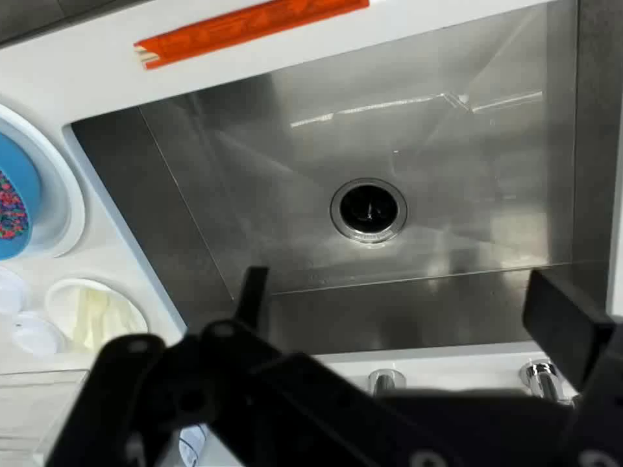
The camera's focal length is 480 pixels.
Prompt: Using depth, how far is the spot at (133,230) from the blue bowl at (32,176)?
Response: It comes to 0.137 m.

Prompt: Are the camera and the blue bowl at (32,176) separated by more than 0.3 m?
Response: yes

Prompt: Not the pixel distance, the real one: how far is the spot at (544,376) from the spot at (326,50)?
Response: My estimate is 0.483 m.

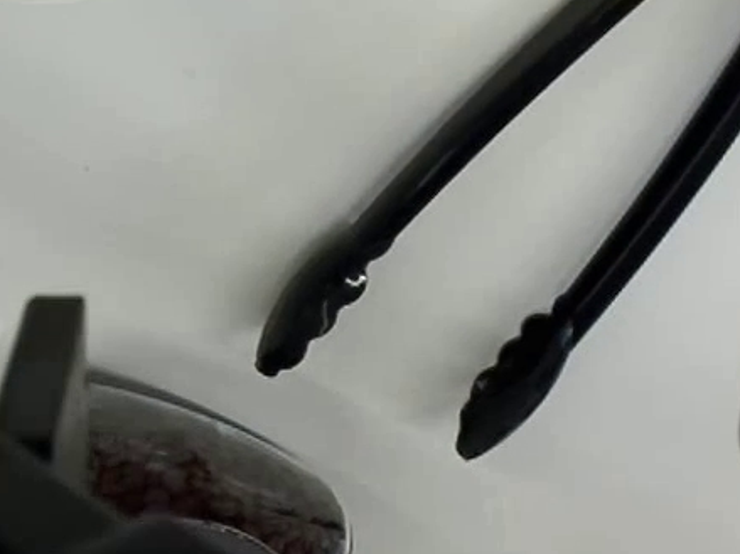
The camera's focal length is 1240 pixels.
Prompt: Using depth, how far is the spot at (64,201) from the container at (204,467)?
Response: It comes to 0.123 m.

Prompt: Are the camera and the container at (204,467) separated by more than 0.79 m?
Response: no

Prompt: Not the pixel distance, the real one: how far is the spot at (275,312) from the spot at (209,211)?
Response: My estimate is 0.051 m.

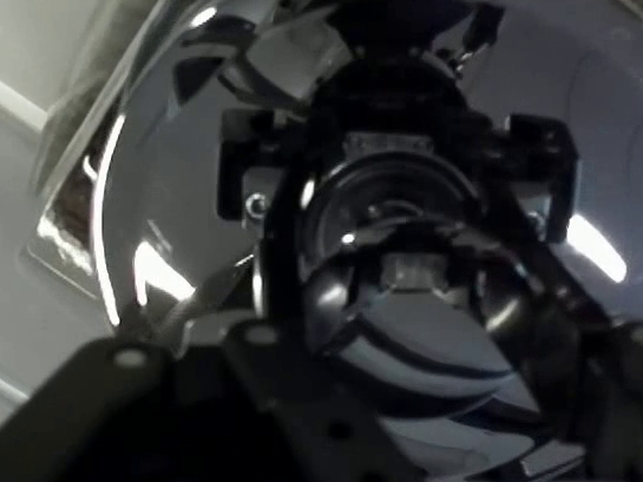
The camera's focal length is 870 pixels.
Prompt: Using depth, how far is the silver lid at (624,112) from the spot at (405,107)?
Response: It comes to 0.045 m.

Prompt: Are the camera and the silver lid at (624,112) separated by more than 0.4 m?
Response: no

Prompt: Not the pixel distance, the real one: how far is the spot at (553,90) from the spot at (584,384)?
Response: My estimate is 0.062 m.

